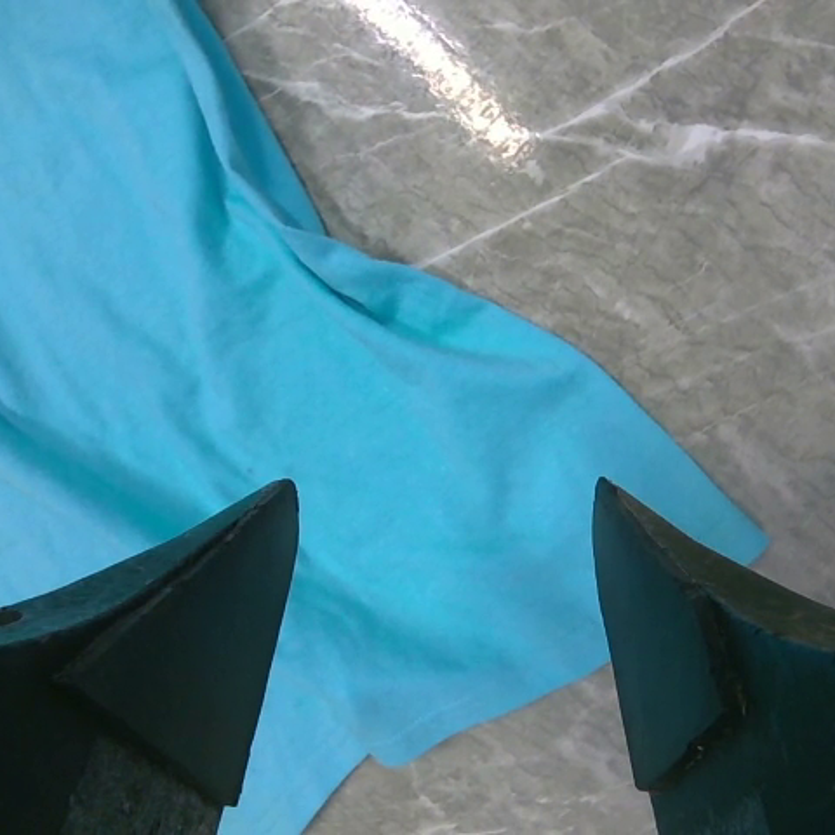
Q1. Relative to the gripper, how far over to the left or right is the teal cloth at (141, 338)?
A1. 129 mm to the left

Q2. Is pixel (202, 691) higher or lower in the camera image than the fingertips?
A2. lower

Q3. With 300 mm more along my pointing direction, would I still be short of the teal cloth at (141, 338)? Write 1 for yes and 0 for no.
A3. 0

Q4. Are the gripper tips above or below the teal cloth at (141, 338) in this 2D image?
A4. below

